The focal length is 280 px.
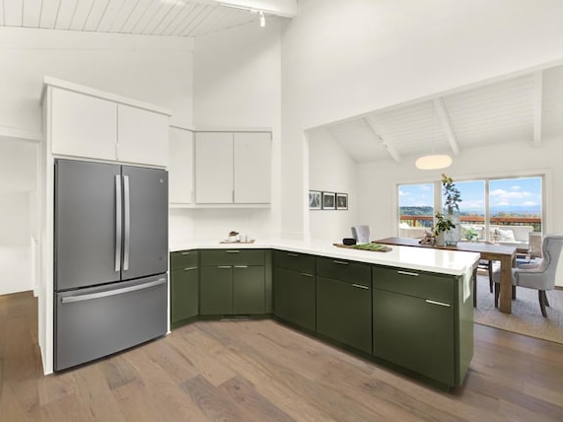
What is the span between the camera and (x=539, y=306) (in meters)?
3.65

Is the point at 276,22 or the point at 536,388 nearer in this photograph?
the point at 536,388

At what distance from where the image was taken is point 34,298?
4.22 meters

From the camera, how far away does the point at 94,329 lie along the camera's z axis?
243cm

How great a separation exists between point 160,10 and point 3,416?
3863 millimetres

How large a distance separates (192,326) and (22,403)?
1459 mm

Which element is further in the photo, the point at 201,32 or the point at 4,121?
the point at 201,32

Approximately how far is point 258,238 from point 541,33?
335 centimetres

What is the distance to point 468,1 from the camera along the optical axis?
2.31 m

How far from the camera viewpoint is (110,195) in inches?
99.1

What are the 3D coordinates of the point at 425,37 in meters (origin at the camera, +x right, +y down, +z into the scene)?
(1.32, -1.58, 2.54)

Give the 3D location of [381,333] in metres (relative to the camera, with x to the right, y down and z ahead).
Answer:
(0.82, 1.01, 2.29)

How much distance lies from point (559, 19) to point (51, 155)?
3922mm

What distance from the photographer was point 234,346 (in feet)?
8.79

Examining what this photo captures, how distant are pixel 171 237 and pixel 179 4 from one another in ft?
8.97

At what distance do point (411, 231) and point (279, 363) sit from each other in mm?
5616

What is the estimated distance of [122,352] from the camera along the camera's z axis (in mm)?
2612

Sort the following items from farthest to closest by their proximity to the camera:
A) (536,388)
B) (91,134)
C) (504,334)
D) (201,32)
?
(201,32), (504,334), (91,134), (536,388)

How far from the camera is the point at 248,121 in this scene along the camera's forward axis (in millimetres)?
3944

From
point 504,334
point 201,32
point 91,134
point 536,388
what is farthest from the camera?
point 201,32

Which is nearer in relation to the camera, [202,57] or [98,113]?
[98,113]

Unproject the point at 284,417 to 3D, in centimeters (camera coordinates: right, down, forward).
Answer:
(2, 132, 178)

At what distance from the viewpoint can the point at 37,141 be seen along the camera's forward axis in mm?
2864
